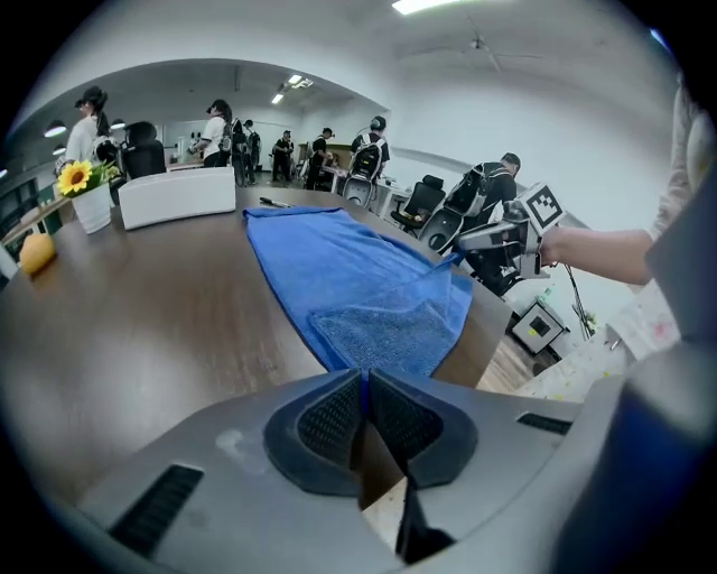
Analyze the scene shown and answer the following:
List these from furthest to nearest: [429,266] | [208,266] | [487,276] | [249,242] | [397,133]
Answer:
[397,133], [487,276], [429,266], [249,242], [208,266]

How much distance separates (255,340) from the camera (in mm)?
121

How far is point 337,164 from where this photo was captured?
3.503m

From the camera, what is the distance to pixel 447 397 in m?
0.061

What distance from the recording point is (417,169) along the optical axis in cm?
238.7

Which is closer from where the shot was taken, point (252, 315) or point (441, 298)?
point (252, 315)

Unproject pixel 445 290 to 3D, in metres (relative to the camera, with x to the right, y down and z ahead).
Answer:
(0.130, 0.006, 0.250)

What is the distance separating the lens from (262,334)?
0.416ft

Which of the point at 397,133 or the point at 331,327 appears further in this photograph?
the point at 397,133

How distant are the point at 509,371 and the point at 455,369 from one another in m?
1.625

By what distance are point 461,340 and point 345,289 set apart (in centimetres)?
15.1

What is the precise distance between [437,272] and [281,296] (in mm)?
255

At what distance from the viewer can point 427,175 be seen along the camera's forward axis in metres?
2.210

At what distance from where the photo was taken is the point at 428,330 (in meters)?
0.177

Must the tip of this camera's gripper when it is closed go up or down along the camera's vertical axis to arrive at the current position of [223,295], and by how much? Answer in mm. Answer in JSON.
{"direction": "up", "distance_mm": 45}

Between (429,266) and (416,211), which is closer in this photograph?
(429,266)

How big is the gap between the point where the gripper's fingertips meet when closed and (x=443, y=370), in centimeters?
8.0

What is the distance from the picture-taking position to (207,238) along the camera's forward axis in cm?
20.6

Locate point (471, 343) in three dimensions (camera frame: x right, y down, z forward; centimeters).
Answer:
(13.2, 6.9, 18.0)

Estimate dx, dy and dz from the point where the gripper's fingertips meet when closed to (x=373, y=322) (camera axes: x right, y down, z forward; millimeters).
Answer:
(4, -18, 59)

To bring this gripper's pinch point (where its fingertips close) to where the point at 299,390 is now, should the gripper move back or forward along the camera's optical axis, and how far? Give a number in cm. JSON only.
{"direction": "back", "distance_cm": 3.8}

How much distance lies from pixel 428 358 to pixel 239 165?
4.466 m

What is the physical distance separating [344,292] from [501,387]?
1.513 metres

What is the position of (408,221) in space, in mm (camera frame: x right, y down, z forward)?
(664, -946, 2301)

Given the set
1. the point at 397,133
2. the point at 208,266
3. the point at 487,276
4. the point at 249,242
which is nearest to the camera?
the point at 208,266

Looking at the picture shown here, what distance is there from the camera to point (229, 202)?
28.5cm

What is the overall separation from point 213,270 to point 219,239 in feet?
0.287
